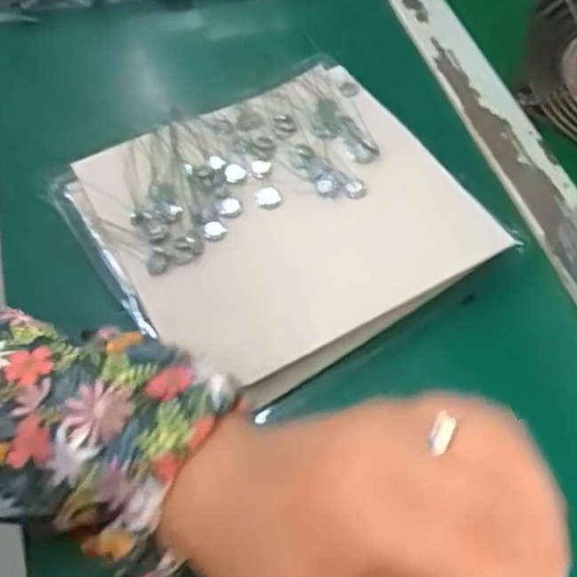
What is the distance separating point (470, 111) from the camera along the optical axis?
482mm

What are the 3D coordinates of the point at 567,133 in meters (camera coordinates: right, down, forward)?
(0.191, -0.106, 0.462)

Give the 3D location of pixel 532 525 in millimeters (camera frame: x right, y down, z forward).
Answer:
(73, 71, 205)

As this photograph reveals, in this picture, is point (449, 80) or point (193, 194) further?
point (449, 80)

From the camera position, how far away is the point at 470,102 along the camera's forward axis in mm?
485

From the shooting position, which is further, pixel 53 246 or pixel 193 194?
pixel 53 246

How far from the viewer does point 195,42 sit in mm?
591

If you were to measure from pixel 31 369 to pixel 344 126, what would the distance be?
0.24m

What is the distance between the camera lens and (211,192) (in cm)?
41.8

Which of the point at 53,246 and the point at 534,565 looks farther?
the point at 53,246

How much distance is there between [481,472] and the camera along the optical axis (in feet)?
0.69

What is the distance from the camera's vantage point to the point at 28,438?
10.85 inches

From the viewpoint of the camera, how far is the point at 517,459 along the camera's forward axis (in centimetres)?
21.2

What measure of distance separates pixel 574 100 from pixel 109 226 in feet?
0.98

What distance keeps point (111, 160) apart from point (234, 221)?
3.62 inches

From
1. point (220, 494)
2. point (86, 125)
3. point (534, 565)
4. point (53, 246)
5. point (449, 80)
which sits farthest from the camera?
point (86, 125)

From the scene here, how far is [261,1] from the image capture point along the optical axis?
573 mm

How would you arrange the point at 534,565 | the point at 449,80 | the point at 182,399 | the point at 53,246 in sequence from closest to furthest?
the point at 534,565 → the point at 182,399 → the point at 449,80 → the point at 53,246

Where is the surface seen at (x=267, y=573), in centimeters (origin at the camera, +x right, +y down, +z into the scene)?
(-0.6, 8.8, 22.0)

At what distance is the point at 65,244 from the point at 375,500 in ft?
1.39

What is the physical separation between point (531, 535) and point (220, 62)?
19.79 inches

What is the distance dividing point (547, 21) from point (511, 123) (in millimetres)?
70

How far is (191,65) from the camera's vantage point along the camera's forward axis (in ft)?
1.98
